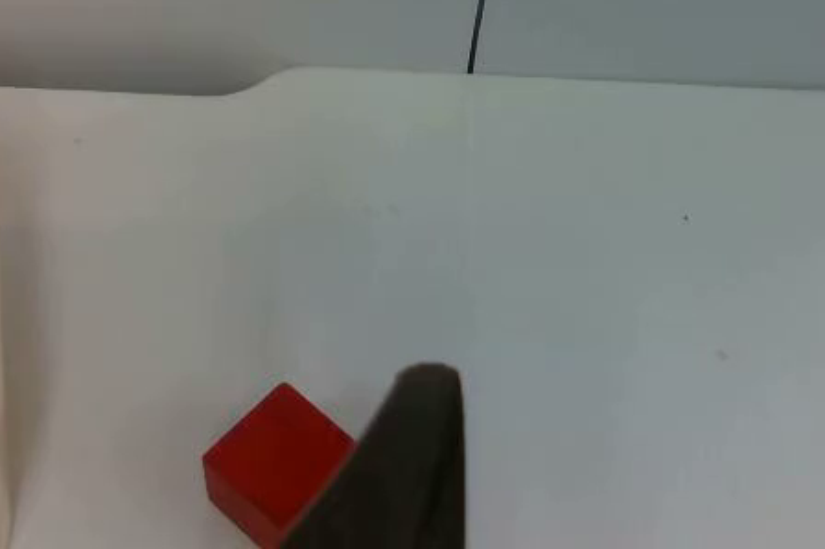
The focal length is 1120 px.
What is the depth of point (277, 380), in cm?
57.3
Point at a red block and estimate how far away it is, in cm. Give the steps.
Pixel: (277, 459)
Edges: (228, 516), (318, 409)
Size in pixels = √((318 - 228)² + (516 - 409)²) = 140 px
Real size ≈ 6.3 cm
Depth = focal length · real size / size in pixels = 1120 · 6.3 / 140 = 50.4 cm
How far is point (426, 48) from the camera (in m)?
0.712
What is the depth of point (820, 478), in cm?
57.9
